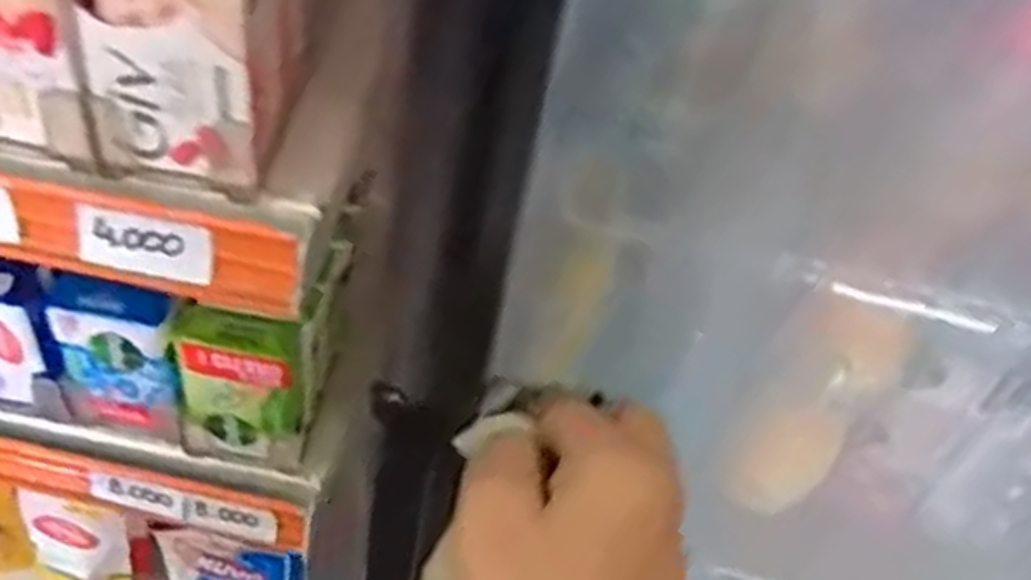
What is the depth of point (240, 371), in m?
0.522
